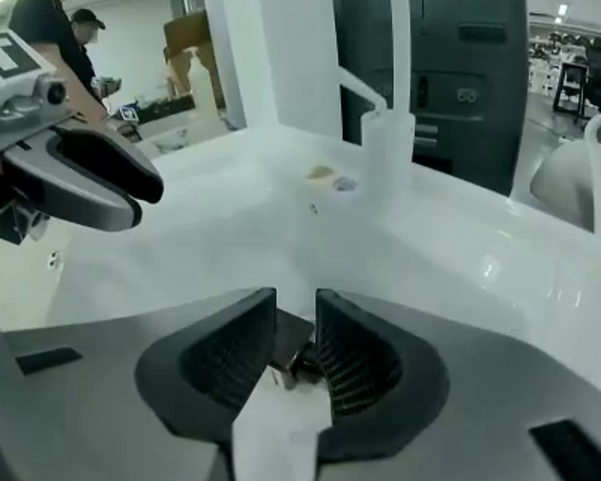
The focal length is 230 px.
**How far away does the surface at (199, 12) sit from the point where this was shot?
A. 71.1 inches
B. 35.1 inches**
B. 35.1 inches

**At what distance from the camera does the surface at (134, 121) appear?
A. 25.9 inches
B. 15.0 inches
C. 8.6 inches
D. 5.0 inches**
A. 25.9 inches

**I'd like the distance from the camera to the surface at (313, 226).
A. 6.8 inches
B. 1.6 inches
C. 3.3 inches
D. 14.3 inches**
D. 14.3 inches

